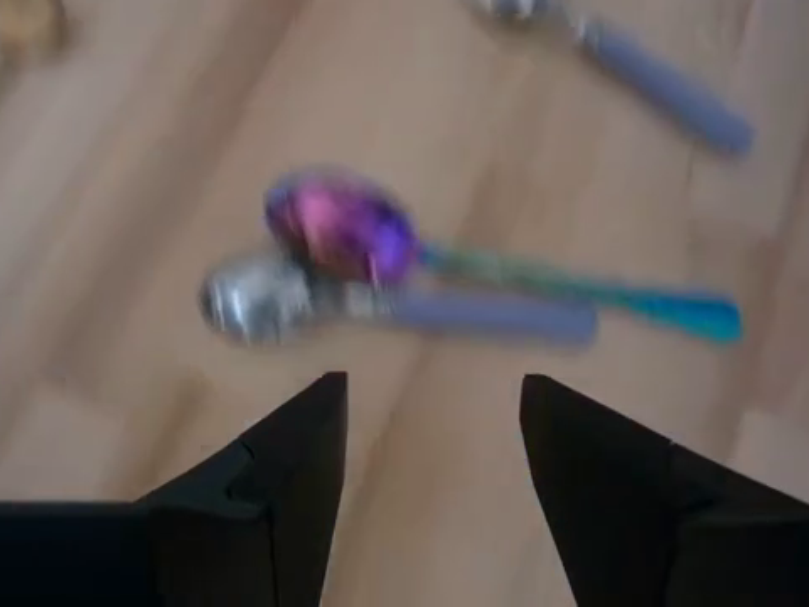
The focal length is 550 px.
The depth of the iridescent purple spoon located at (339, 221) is 21.3cm.
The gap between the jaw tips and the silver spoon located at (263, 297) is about 13.4cm.
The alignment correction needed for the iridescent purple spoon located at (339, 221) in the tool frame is 3.1cm to the left and 1.4cm up.
